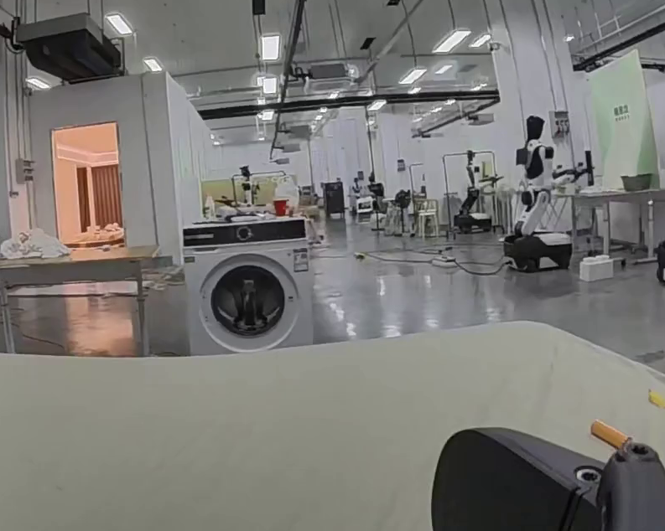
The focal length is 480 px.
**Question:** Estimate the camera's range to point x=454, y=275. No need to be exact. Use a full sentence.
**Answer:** The distance from the camera to point x=454, y=275 comes out to 524 cm.

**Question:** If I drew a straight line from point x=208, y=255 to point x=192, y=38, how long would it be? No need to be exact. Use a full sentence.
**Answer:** The actual distance between point x=208, y=255 and point x=192, y=38 is close to 792 cm.

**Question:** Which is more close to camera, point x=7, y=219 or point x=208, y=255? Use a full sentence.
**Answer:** For point x=7, y=219 versus point x=208, y=255, closer to the camera is point x=208, y=255.

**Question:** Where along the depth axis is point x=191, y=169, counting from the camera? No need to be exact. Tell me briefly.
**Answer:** In camera coordinates, point x=191, y=169 has a depth of 778 cm.

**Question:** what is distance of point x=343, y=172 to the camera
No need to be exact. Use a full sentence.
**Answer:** Seen from the camera, point x=343, y=172 lies at a depth of 874 cm.

